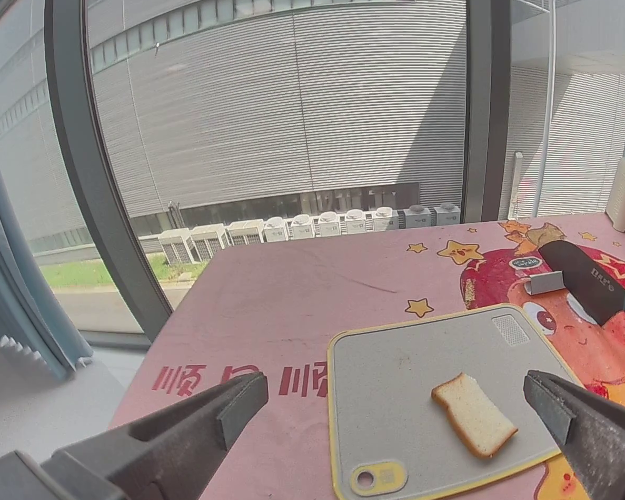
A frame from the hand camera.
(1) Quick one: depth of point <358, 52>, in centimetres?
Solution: 63.1 cm
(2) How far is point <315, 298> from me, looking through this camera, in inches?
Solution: 15.7 in
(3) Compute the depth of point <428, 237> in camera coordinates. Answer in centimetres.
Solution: 47.4 cm
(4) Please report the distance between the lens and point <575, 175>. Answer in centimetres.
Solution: 65.9 cm
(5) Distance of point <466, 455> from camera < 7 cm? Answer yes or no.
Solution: no
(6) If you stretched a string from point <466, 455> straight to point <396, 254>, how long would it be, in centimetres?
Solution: 32.7 cm
